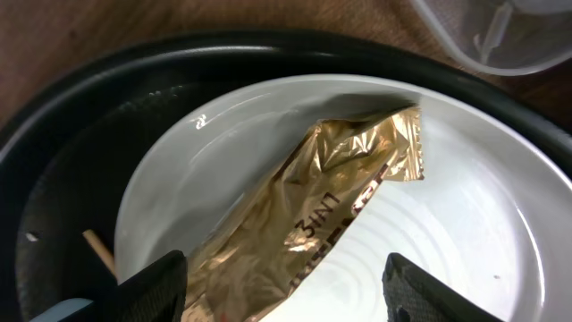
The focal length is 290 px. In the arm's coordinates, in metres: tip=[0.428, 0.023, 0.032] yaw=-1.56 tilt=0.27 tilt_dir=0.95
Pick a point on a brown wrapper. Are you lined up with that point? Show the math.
Brown wrapper: at (336, 177)
Spot straight below the gripper: (288, 251)
Error right in the image ~ 0.014 m
Error up in the image ~ 0.027 m
Image right, in the arm's axes = (cos(yaw), sin(yaw)) = (cos(-1.56), sin(-1.56)) = (0.011, -1.000)
Image up, in the arm's axes = (-sin(yaw), cos(yaw)) = (1.000, 0.011)
Move = error right * image right + error up * image up = 0.014 * (0.011, -1.000) + 0.027 * (1.000, 0.011) = (0.027, -0.014) m
Goal = tip + move = (0.428, 0.023) + (0.027, -0.014) = (0.455, 0.009) m
Length of the move = sqrt(0.027**2 + (-0.014)**2) = 0.030 m
Lined up (within 0.02 m)? 0.030 >= 0.02, so no
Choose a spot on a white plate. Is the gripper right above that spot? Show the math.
White plate: at (477, 222)
Spot straight below the gripper: (288, 251)
Error right in the image ~ 0.068 m
Error up in the image ~ 0.007 m
Image right, in the arm's axes = (cos(yaw), sin(yaw)) = (cos(-1.56), sin(-1.56)) = (0.011, -1.000)
Image up, in the arm's axes = (-sin(yaw), cos(yaw)) = (1.000, 0.011)
Move = error right * image right + error up * image up = 0.068 * (0.011, -1.000) + 0.007 * (1.000, 0.011) = (0.008, -0.068) m
Goal = tip + move = (0.428, 0.023) + (0.008, -0.068) = (0.436, -0.045) m
Length of the move = sqrt(0.008**2 + (-0.068)**2) = 0.068 m
Lined up (within 0.02 m)? 0.068 >= 0.02, so no
